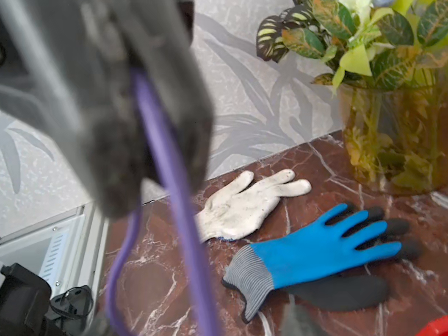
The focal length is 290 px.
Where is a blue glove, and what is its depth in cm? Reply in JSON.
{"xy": [297, 259], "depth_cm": 35.3}
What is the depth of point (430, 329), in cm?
22.5
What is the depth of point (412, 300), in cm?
30.9
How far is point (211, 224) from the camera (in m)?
0.47
